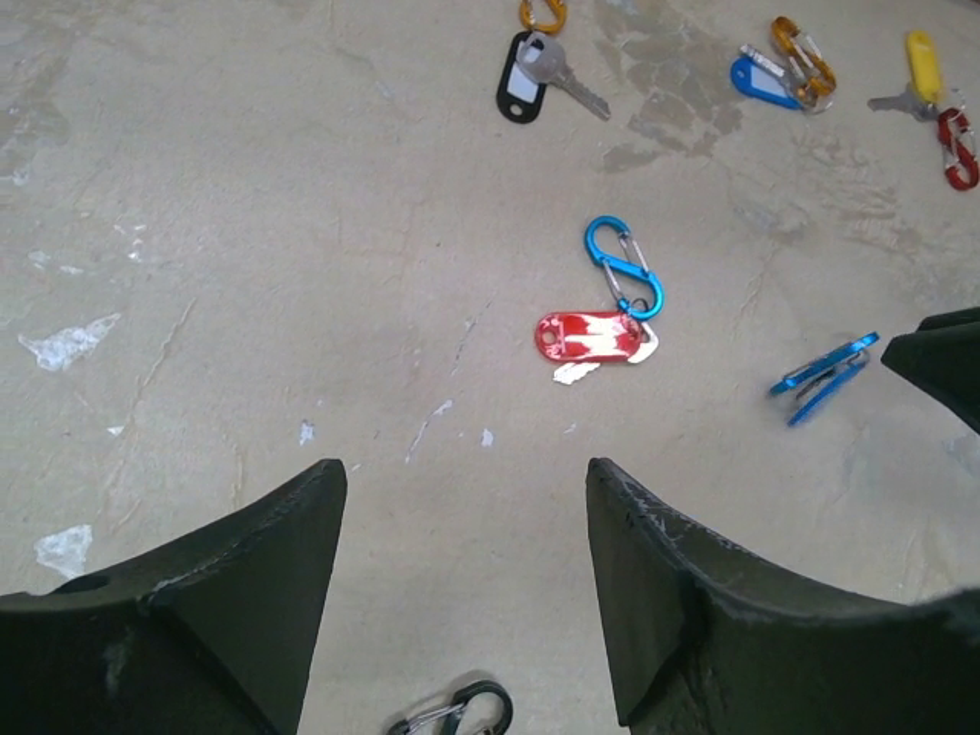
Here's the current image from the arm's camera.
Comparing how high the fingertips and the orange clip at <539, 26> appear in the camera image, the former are lower.
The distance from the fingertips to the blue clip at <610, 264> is 15.4 cm.
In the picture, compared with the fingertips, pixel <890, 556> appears lower.
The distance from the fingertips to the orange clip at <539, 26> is 23.5 cm.
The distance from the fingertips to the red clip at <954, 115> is 39.5 cm.
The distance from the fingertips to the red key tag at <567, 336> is 12.5 cm.
